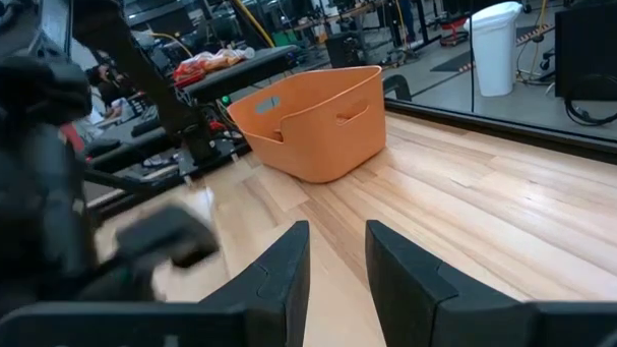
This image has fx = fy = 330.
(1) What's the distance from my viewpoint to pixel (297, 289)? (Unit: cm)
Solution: Around 7.3 centimeters
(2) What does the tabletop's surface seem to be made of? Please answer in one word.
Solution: Wood
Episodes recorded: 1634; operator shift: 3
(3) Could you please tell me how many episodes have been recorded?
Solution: 1634 episodes
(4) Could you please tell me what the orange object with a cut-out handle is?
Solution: A storage bin
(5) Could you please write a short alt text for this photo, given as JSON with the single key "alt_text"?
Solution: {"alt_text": "View from between two black gripper fingers over a light wooden tabletop, with an orange bin and a cluttered workshop behind."}
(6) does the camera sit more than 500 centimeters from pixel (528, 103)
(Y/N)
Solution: N
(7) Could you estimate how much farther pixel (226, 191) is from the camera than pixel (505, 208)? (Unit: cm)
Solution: Around 26.3 centimeters
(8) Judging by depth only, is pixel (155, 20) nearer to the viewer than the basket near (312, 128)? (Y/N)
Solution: N
